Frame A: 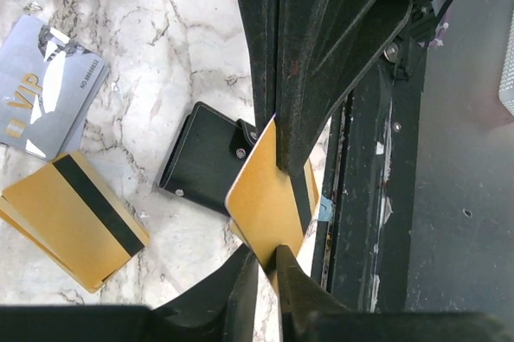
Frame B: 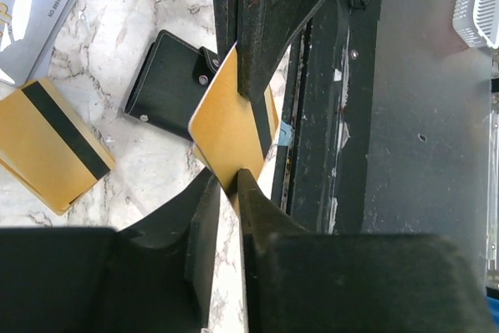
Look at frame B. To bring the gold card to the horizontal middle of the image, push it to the right.
